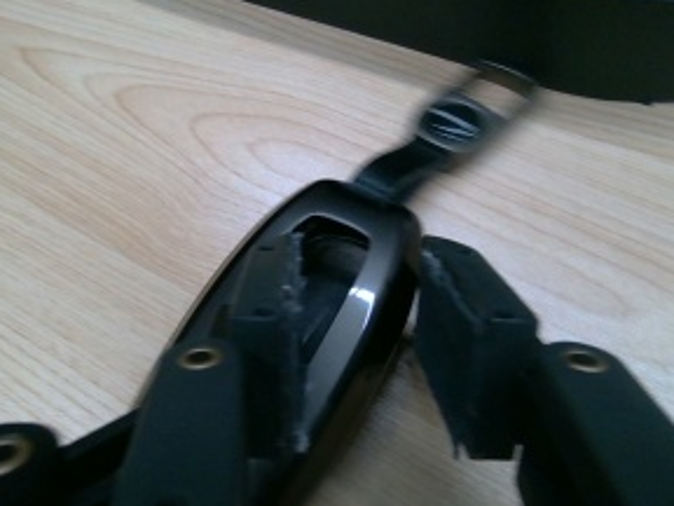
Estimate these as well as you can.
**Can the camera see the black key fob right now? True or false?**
true

